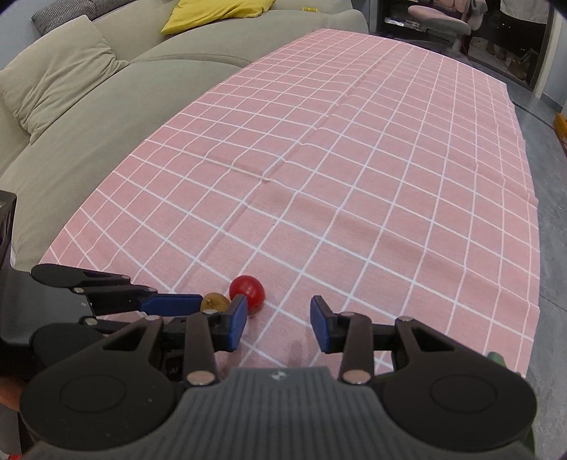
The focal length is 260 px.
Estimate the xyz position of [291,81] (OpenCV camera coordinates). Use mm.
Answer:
(21, -284, 418)

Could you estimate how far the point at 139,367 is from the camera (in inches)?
2.17

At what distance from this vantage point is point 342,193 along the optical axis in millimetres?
266

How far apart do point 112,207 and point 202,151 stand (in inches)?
5.55

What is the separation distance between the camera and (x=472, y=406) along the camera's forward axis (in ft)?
0.12

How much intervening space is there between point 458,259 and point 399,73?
16.69 inches

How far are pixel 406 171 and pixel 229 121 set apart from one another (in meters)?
0.25

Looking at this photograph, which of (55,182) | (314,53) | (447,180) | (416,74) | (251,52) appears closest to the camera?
(447,180)

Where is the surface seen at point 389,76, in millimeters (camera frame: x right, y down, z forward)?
(214, -316, 415)

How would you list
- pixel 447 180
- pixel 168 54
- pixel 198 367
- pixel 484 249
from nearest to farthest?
pixel 198 367 → pixel 484 249 → pixel 447 180 → pixel 168 54

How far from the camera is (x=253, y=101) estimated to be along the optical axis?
38.5 cm

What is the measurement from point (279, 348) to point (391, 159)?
24.2 cm

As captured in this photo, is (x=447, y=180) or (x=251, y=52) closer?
(x=447, y=180)

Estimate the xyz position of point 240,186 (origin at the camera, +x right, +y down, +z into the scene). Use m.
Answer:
(-0.043, -0.057, 0.284)

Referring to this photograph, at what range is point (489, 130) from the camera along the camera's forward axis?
31.6cm

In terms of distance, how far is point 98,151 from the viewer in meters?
0.38

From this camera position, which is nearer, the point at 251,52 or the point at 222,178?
the point at 222,178

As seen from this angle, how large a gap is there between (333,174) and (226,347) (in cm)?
23.0

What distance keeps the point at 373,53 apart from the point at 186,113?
0.46 metres

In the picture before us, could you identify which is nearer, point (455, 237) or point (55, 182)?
point (455, 237)

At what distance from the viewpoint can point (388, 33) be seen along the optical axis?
1.65 m

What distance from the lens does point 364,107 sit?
1.145 feet

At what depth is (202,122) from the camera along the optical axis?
369 millimetres
